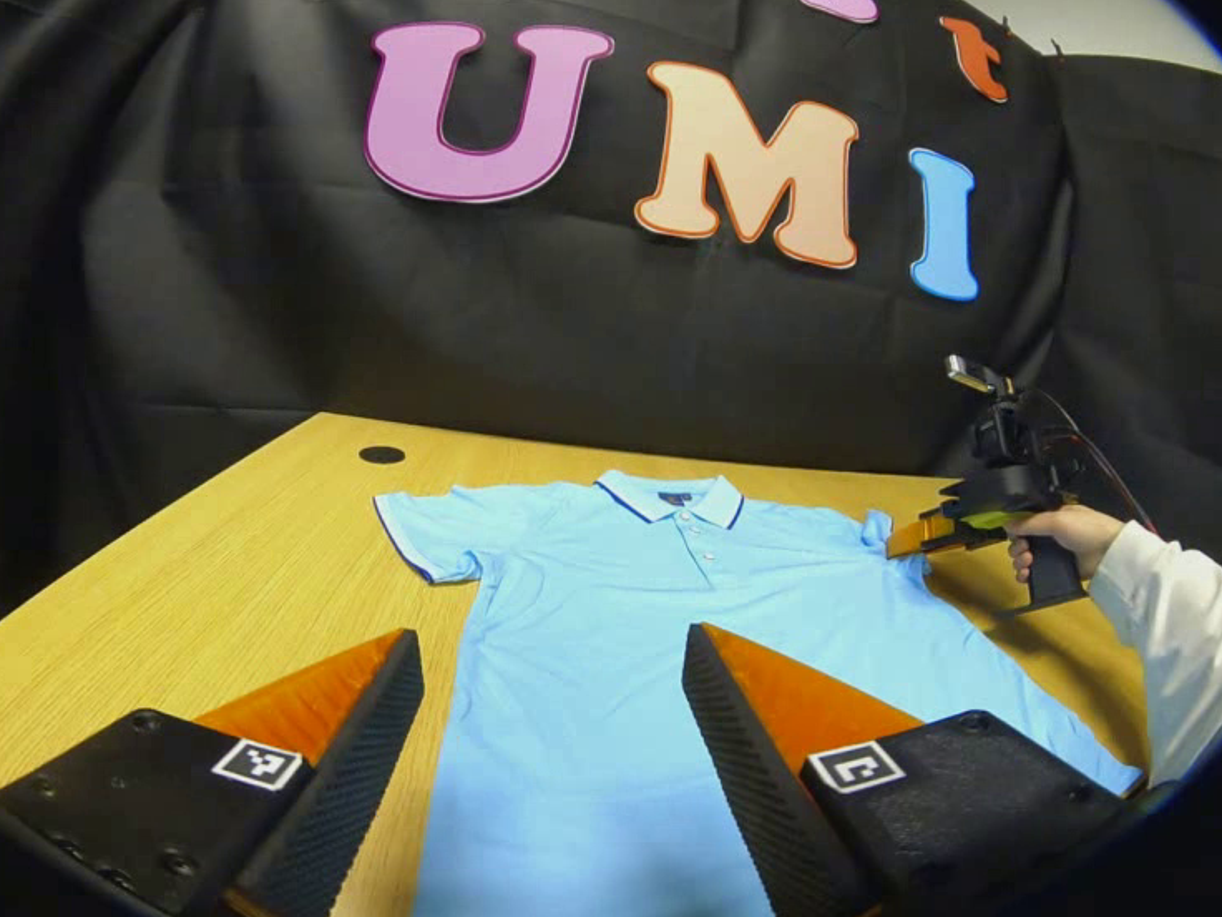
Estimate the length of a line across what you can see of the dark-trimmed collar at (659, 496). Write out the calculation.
True size: about 14.7 cm
Opposite edges: (609, 492), (741, 503)
Apparent size = sqrt((741 - 609)^2 + (503 - 492)^2) = 132 px
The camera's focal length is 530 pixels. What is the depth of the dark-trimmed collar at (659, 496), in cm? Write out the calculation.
Depth = focal length * true size / apparent size = 530 * 14.7 / 132 = 59.0 cm
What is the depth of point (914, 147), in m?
0.607
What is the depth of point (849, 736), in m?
0.076
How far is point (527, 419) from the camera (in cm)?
70.5
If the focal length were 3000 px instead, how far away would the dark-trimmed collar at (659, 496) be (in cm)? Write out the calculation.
Depth = focal length * true size / apparent size = 3000 * 14.7 / 132 = 334.1 cm
